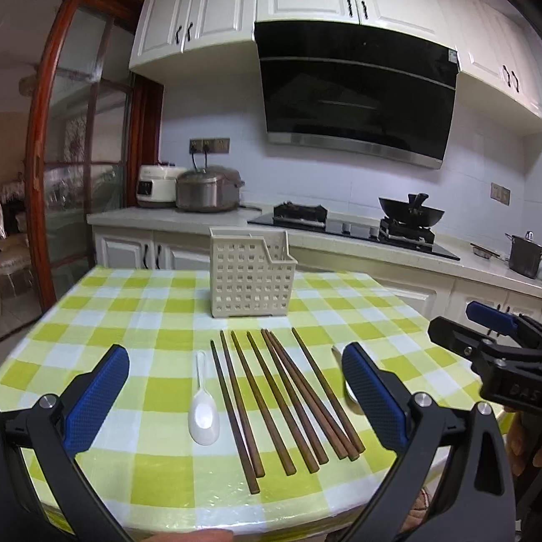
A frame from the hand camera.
If I add a logo on one half, which half makes it overlap the wok at x=409, y=213, left or right?

right

Suppose a robot must pull the wok at x=409, y=213, not push it, so it lines up with the image centre. Which side of the wok at x=409, y=213 should the gripper hold, right or left?

left

In a Cartesian frame with y pointing up over the image, would subtracting the y of the wok at x=409, y=213 from the y of the white spoon at x=203, y=415 give a positive or negative number?

negative

